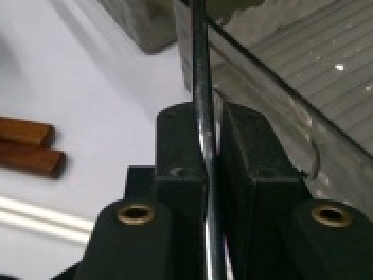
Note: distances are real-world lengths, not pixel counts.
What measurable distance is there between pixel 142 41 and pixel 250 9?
74 mm

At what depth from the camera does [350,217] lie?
7.1 centimetres

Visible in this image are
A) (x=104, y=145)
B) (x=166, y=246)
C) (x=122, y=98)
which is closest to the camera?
(x=166, y=246)

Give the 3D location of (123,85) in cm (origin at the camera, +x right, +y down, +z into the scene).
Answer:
(-4.1, -3.6, 29.8)

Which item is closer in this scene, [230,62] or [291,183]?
[291,183]

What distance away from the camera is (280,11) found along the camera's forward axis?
30.2 centimetres

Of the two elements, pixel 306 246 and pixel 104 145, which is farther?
pixel 104 145

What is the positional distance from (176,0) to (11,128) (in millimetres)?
126

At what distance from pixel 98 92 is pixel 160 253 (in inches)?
9.69

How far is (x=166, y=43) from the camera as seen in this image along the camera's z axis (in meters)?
0.314

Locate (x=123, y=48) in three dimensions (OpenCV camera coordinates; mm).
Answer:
(-45, -66, 322)

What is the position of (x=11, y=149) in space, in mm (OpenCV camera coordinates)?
(-102, 5, 264)

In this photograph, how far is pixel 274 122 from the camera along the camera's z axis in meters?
0.208

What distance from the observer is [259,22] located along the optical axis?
0.297 metres

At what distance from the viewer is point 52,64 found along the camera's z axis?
0.318 m

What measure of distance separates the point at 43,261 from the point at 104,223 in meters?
0.179

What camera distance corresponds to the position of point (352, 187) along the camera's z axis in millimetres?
180

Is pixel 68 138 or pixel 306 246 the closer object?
pixel 306 246

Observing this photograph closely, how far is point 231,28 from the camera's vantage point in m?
0.286

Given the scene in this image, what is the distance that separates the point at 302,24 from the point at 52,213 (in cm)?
20.5

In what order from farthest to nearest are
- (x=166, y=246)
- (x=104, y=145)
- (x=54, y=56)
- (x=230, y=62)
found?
1. (x=54, y=56)
2. (x=104, y=145)
3. (x=230, y=62)
4. (x=166, y=246)

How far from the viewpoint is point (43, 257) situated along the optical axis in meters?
0.231

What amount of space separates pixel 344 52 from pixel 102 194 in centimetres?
17.6
